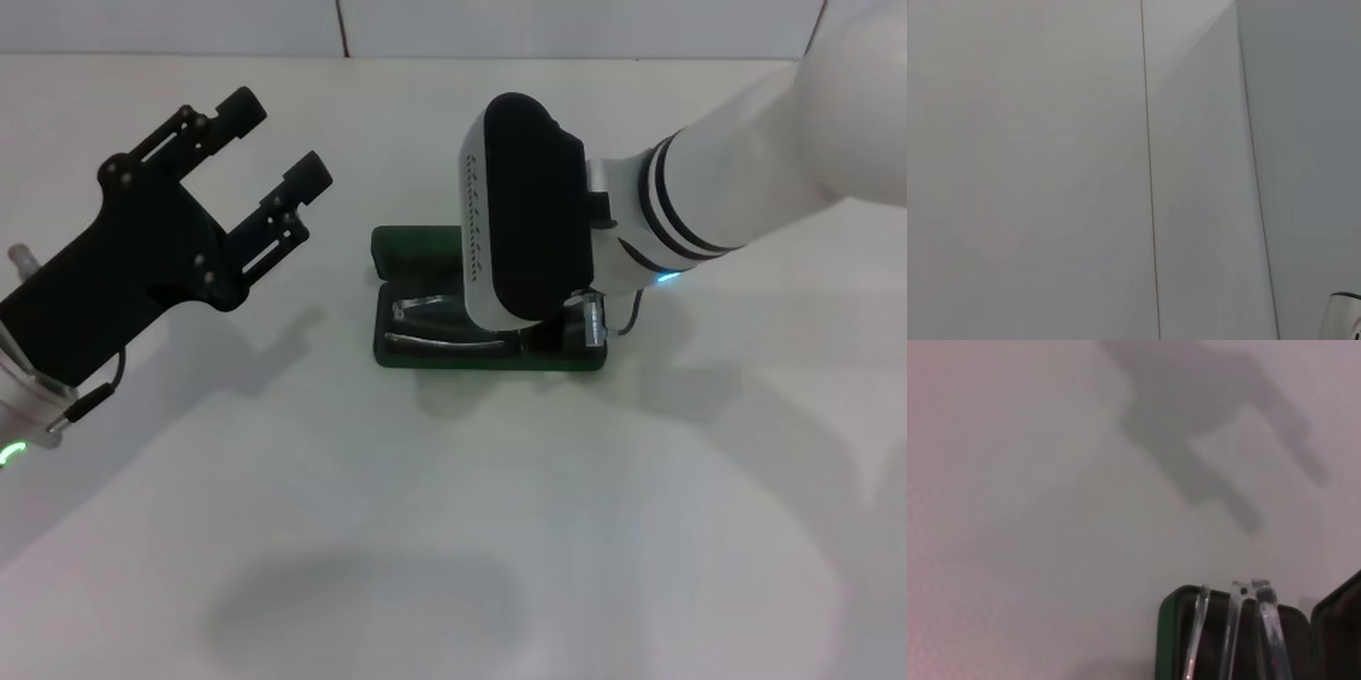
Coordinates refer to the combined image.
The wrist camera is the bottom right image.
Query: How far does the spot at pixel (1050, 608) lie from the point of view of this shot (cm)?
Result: Depth: 21.6cm.
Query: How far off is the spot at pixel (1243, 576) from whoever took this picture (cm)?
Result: Approximately 26.0cm.
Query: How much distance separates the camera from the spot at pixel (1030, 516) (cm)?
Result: 22.9cm from the camera.
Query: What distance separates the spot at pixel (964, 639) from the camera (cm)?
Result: Close to 19.8cm.
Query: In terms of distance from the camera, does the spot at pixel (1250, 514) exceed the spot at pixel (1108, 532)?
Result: yes
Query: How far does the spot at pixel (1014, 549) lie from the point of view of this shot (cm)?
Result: It's about 22.0cm away.
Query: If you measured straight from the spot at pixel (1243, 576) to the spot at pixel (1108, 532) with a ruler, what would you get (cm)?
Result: Somewhere around 6.8cm.
